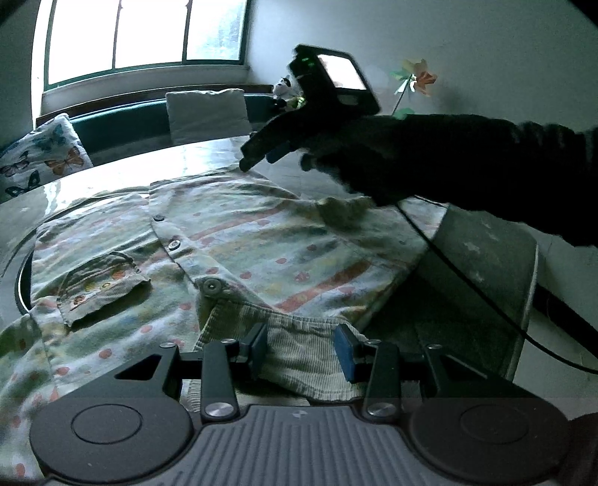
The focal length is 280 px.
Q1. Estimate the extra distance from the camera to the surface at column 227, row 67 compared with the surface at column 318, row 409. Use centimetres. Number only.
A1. 220.8

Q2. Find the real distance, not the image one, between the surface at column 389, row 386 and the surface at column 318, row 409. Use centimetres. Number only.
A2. 2.3

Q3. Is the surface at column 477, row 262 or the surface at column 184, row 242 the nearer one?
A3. surface at column 184, row 242

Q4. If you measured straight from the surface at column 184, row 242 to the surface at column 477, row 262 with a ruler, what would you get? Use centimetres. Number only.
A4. 33.3

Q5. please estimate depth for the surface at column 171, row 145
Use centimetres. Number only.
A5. 163.1

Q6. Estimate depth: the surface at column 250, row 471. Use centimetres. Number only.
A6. 4.2

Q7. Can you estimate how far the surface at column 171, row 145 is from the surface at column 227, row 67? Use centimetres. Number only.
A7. 136.1

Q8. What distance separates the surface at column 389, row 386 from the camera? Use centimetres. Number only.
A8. 7.1

